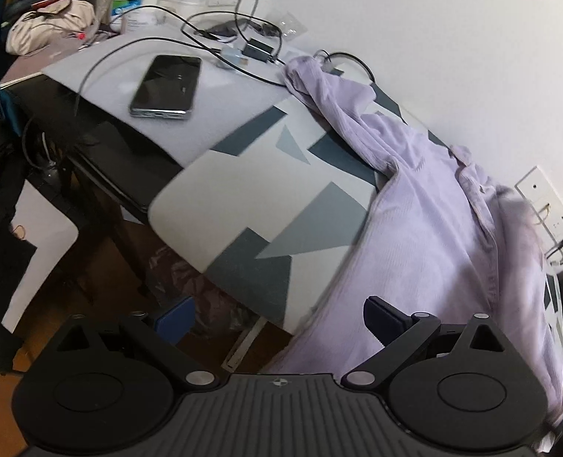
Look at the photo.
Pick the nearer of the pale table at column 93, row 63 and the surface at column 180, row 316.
The surface at column 180, row 316.
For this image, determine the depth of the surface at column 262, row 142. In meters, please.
0.331 meters.
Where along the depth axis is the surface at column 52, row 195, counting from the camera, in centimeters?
47.3 centimeters.
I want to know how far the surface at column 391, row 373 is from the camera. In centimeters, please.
6.0 centimeters.
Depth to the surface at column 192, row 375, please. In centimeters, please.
5.9 centimeters.
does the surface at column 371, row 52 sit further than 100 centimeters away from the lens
Nope.
